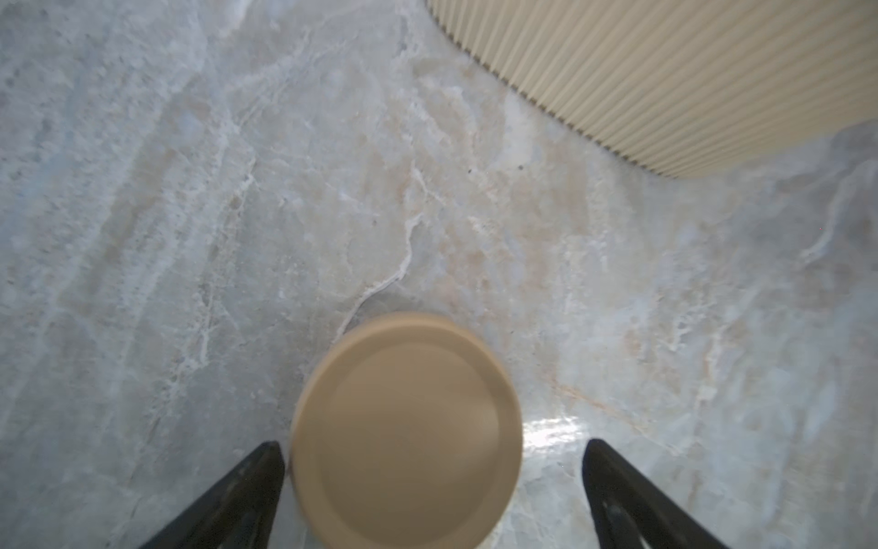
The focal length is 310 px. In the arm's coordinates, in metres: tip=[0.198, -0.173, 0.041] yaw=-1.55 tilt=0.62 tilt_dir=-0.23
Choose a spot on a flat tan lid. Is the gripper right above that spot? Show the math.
Flat tan lid: at (409, 417)
Spot straight below the gripper: (433, 453)
Error right in the image ≈ -0.008 m
Error up in the image ≈ 0.011 m
Image right, in the arm's axes = (cos(yaw), sin(yaw)) = (cos(-1.55), sin(-1.55)) = (0.021, -1.000)
Image up, in the arm's axes = (-sin(yaw), cos(yaw)) = (1.000, 0.021)
Move = error right × image right + error up × image up = -0.008 × (0.021, -1.000) + 0.011 × (1.000, 0.021) = (0.011, 0.008) m
Goal = tip + move = (0.198, -0.173) + (0.011, 0.008) = (0.209, -0.165) m
Length of the move = √(0.011² + 0.008²) = 0.014 m
Lined up (within 0.02 m)? 0.014 < 0.02, so yes
